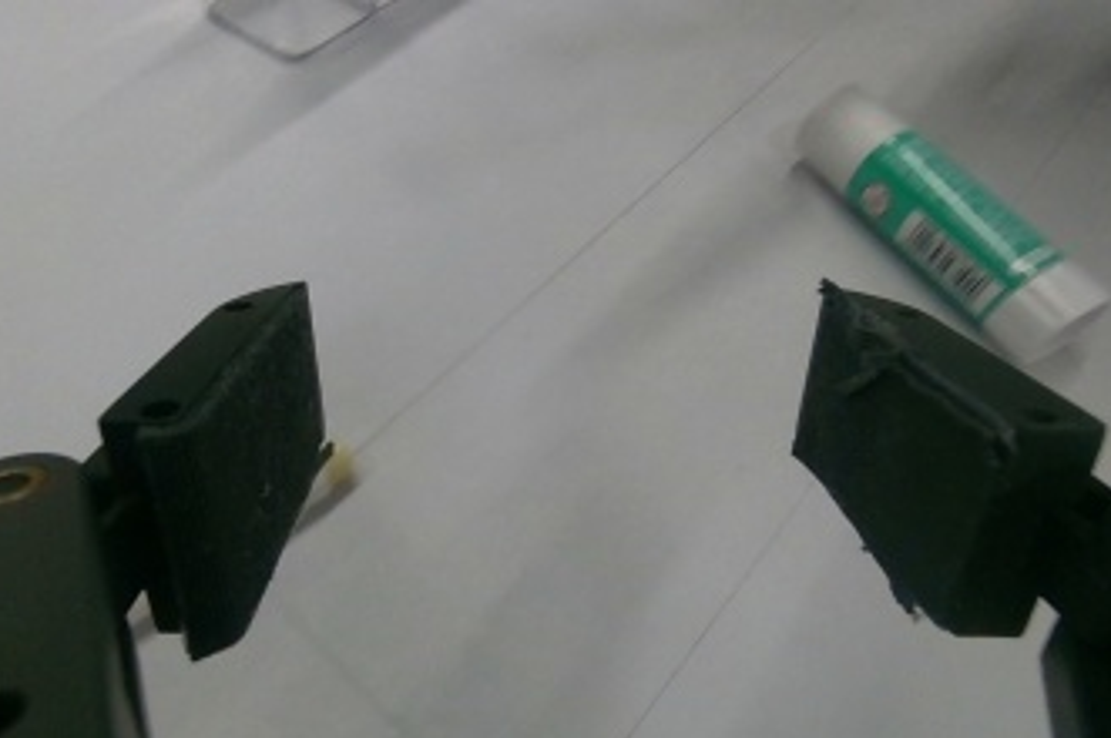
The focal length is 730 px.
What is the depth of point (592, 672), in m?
0.16
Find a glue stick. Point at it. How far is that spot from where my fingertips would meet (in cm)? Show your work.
Where the fingertips would meet: pixel (545, 371), depth ~ 10.8 cm
Glue stick: pixel (1028, 296), depth ~ 18.4 cm
Ahead = object depth - fingertip depth = 18.4 - 10.8 = 7.6 cm
Right of the fingertips ~ 12.6 cm
Down from the fingertips ~ -2.2 cm
Straight-line distance = sqrt(ahead**2 + right**2 + down**2) = sqrt(7.6**2 + 12.6**2 + (-2.2)**2) = 14.9 cm
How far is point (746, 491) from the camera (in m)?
0.18
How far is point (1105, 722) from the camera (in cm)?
6.3
